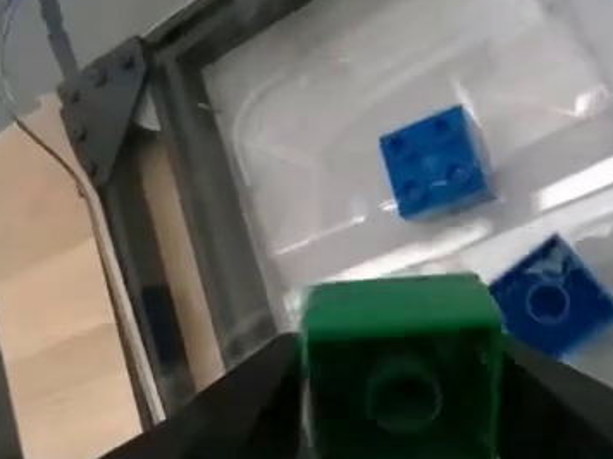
Query: Pulled directly away from the camera, would the small square green plastic brick seen at (403, 341) lead the way ahead of the small blue block seen at (431, 150)?
Result: no
Query: With pixel columns counted from the left edge, is the centre column minus the small square green plastic brick seen at (403, 341)'s column positive or negative?
Result: negative
Query: If this picture were rotated 90 degrees counterclockwise, which of the small blue block seen at (431, 150) or the small square green plastic brick seen at (403, 341) would be further left?
Result: the small blue block
